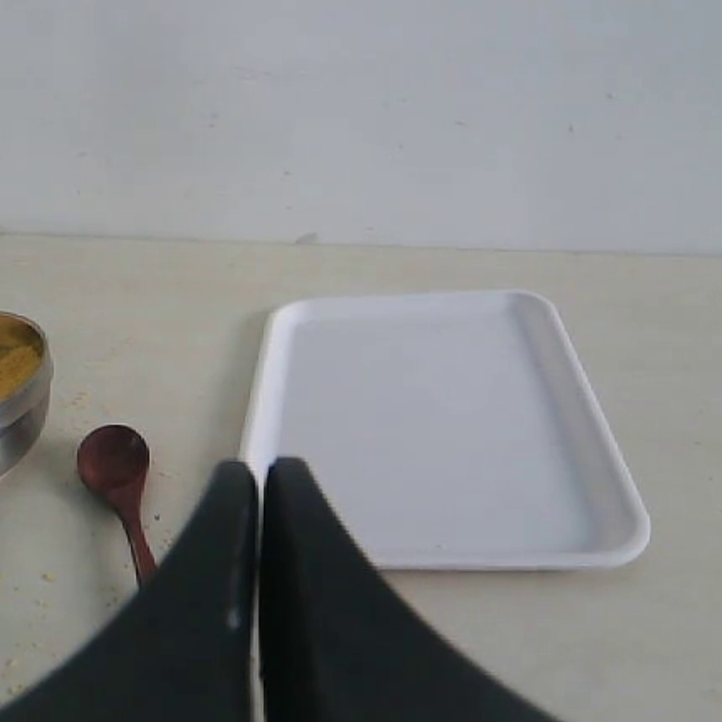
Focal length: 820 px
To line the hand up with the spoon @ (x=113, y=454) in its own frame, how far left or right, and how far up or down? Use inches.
3.2 inches to the left, 6.8 inches down
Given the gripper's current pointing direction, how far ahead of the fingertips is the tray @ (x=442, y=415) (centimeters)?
32.6 centimeters
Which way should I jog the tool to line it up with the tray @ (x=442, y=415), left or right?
right
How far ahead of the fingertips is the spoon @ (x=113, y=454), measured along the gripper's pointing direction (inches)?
12.0 inches
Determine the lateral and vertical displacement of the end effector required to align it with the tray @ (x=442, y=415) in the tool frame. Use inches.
4.2 inches to the right, 6.4 inches down
